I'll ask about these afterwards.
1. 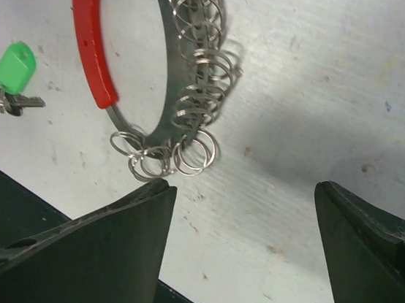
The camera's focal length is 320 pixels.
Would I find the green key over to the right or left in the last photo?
left
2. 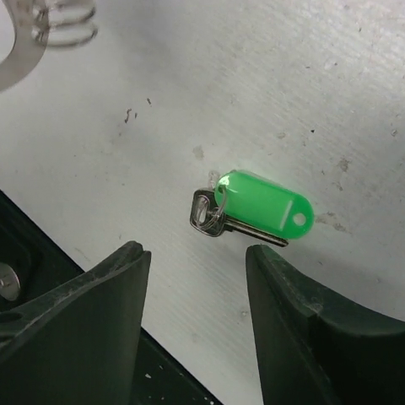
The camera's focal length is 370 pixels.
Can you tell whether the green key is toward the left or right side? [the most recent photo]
right
